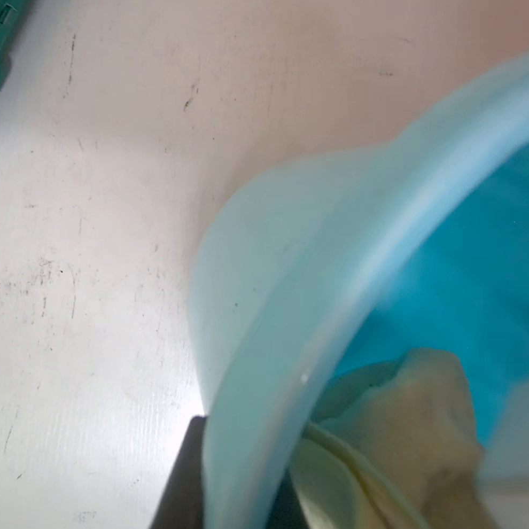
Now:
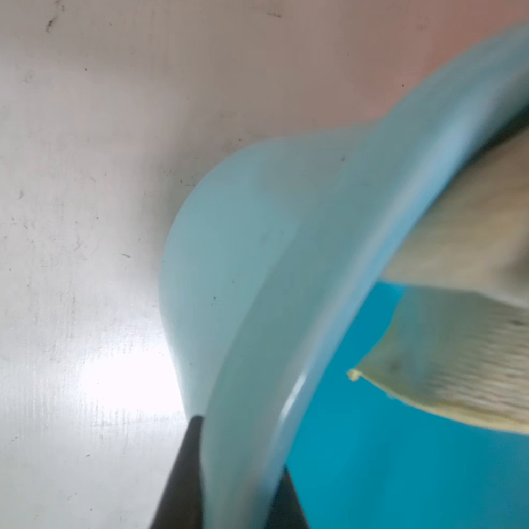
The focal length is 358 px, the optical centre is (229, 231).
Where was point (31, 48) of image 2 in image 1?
[171, 125]
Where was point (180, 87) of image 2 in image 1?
[296, 148]
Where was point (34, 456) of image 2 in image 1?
[152, 503]
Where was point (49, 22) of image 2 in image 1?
[186, 103]
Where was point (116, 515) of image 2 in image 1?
out of view
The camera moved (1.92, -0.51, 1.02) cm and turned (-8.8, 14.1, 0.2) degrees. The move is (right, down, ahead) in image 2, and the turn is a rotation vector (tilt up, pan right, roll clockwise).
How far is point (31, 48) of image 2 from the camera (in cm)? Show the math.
Match in image 1: (171, 125)
Lens distortion: small, but non-square pixels can throw off triangulation
Depth ≈ 23.4 cm
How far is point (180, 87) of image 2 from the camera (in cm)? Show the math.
Match in image 1: (296, 148)
Lens distortion: small, but non-square pixels can throw off triangulation
Depth ≈ 26.5 cm
